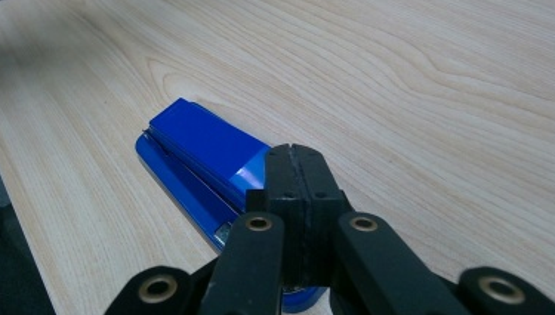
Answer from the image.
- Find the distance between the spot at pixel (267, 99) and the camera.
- about 211 millimetres
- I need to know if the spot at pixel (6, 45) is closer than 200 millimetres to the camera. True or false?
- false
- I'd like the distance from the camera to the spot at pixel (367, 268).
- about 58 millimetres
